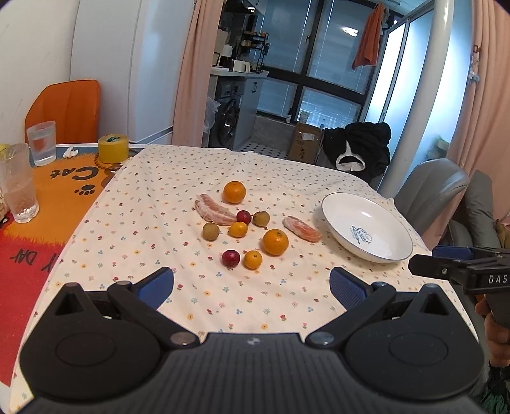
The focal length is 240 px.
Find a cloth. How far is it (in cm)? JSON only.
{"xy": [367, 140], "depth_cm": 123.8}
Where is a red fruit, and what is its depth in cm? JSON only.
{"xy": [231, 258], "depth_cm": 31.1}
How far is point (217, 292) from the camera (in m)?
0.282
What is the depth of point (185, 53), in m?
1.014
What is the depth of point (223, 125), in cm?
188.5
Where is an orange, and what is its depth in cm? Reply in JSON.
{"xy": [275, 240], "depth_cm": 34.5}
